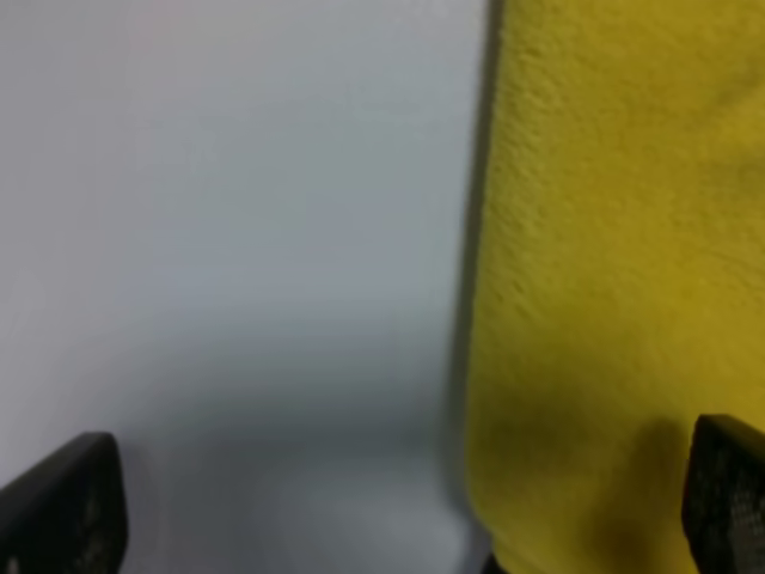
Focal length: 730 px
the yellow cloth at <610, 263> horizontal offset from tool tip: right 1.5 inches
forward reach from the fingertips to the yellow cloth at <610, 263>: 0.7 inches
